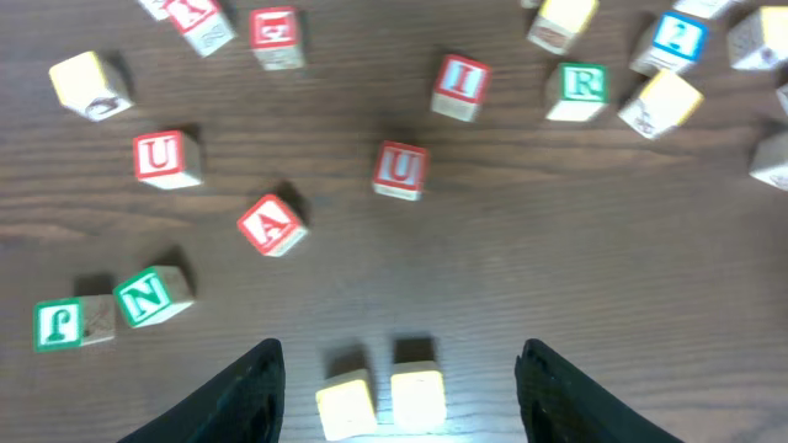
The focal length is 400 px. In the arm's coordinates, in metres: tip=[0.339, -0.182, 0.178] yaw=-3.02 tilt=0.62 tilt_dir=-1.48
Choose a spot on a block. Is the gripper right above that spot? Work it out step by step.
Block: at (89, 84)
Going straight down, the gripper lands at: (388, 315)
Offset right in the picture ≈ -0.205 m
Offset up in the picture ≈ 0.153 m
Picture right, in the arm's axes = (cos(yaw), sin(yaw)) = (cos(-3.02), sin(-3.02)) = (-0.993, -0.121)
Picture up, in the arm's axes = (-sin(yaw), cos(yaw)) = (0.121, -0.993)
Move = offset right × picture right + offset up × picture up = -0.205 × (-0.993, -0.121) + 0.153 × (0.121, -0.993) = (0.222, -0.127) m
New position = tip + move = (0.339, -0.182) + (0.222, -0.127) = (0.561, -0.309) m
Length of the move = √(0.222² + (-0.127)²) = 0.256 m
Lined up (within 0.02 m)? 0.256 ≥ 0.02, so no
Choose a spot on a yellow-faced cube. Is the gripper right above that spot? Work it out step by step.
Yellow-faced cube: at (346, 407)
Going straight down, the gripper lands at: (388, 315)
Offset right in the picture ≈ -0.025 m
Offset up in the picture ≈ -0.053 m
Picture right, in the arm's axes = (cos(yaw), sin(yaw)) = (cos(-3.02), sin(-3.02)) = (-0.993, -0.121)
Picture up, in the arm's axes = (-sin(yaw), cos(yaw)) = (0.121, -0.993)
Move = offset right × picture right + offset up × picture up = -0.025 × (-0.993, -0.121) + (-0.053) × (0.121, -0.993) = (0.018, 0.056) m
New position = tip + move = (0.339, -0.182) + (0.018, 0.056) = (0.357, -0.126) m
Length of the move = √(0.018² + 0.056²) = 0.059 m
Lined up (within 0.02 m)? 0.059 ≥ 0.02, so no
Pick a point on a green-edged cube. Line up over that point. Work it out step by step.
Green-edged cube: at (575, 94)
Going straight down, the gripper lands at: (388, 315)
Offset right in the picture ≈ 0.125 m
Offset up in the picture ≈ 0.148 m
Picture right, in the arm's axes = (cos(yaw), sin(yaw)) = (cos(-3.02), sin(-3.02)) = (-0.993, -0.121)
Picture up, in the arm's axes = (-sin(yaw), cos(yaw)) = (0.121, -0.993)
Move = offset right × picture right + offset up × picture up = 0.125 × (-0.993, -0.121) + 0.148 × (0.121, -0.993) = (-0.106, -0.162) m
New position = tip + move = (0.339, -0.182) + (-0.106, -0.162) = (0.233, -0.344) m
Length of the move = √((-0.106)² + (-0.162)²) = 0.194 m
Already lined up (within 0.02 m)? 0.194 ≥ 0.02, so no
